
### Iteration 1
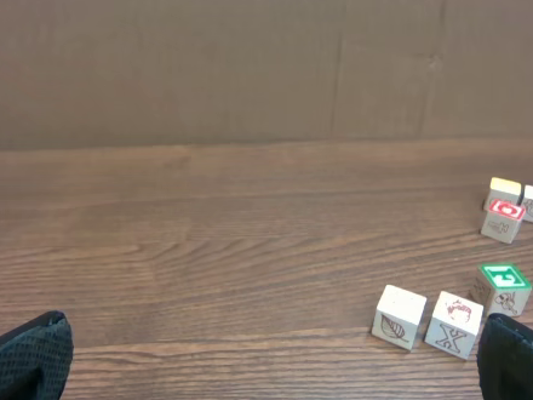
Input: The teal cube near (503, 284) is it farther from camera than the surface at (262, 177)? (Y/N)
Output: N
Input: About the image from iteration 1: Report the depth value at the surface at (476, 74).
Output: Around 58.5 centimeters

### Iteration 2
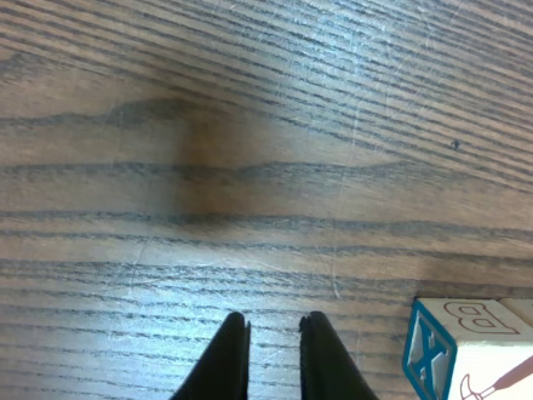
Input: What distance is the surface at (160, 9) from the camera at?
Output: Around 11.3 centimeters
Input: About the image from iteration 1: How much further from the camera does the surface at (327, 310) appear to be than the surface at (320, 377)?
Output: Around 5.1 centimeters
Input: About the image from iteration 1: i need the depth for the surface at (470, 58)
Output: Around 57.2 centimeters

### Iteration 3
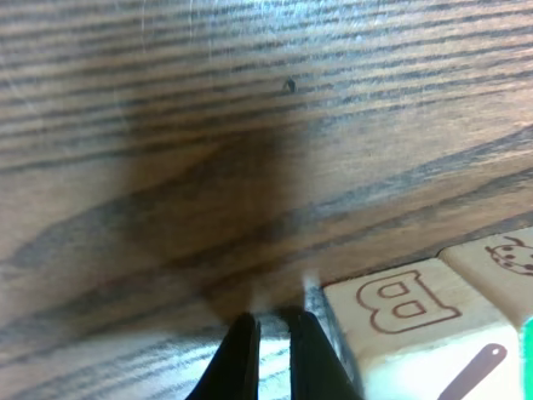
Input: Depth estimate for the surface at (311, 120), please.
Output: Around 8.5 centimeters
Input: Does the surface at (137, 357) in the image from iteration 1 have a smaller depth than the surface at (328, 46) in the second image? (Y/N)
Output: N
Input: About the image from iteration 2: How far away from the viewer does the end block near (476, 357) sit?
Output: Around 11.1 centimeters
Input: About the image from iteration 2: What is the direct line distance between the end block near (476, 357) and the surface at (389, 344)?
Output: Around 3.5 centimeters
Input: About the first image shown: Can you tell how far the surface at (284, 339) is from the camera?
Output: Around 29.6 centimeters
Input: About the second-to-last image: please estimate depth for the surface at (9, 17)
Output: Around 11.0 centimeters
